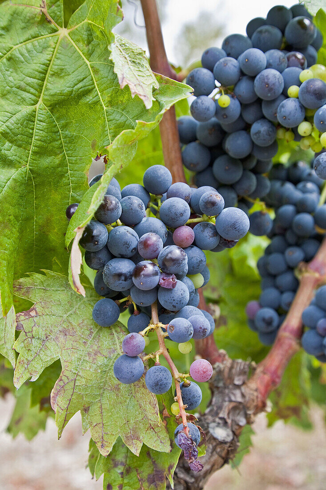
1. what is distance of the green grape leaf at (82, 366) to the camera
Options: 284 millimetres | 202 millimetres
284 millimetres
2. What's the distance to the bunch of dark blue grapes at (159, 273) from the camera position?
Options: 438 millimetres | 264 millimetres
264 millimetres
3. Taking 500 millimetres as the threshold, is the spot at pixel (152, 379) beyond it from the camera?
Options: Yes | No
No
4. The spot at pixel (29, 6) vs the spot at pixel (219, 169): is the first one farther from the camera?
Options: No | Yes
No
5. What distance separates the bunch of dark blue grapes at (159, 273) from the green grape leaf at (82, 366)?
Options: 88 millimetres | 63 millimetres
63 millimetres
